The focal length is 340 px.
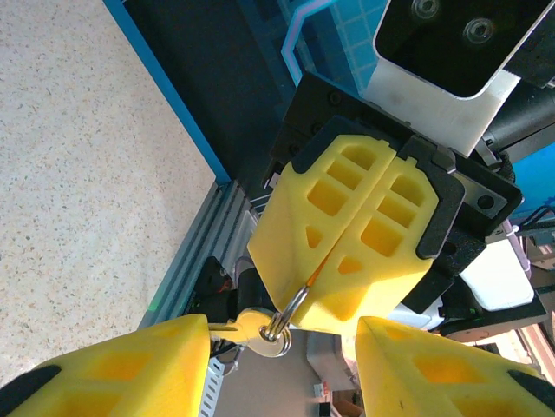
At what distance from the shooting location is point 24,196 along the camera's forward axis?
314mm

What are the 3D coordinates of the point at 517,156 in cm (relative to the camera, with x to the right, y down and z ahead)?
(14.4, -3.1, 20.1)

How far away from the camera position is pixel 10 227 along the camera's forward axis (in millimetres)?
296

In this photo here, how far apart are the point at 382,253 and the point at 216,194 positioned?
22.34 inches

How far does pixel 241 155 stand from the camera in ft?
2.24

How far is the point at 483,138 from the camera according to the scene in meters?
0.18

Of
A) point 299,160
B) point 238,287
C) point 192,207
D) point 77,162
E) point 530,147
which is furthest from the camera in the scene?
point 192,207

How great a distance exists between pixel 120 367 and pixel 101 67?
0.49 m

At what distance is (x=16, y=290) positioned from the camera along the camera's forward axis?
286mm

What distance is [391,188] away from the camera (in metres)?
0.12

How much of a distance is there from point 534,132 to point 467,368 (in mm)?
172

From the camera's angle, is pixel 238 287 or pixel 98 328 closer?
pixel 98 328

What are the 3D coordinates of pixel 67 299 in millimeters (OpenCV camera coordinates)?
(-203, 88, 323)

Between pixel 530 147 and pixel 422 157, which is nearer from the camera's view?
pixel 422 157

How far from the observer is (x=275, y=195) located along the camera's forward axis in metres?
0.10

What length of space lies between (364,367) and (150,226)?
0.41 m

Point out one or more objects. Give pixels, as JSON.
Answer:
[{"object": "key ring", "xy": [298, 298]}]

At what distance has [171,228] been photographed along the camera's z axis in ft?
1.60
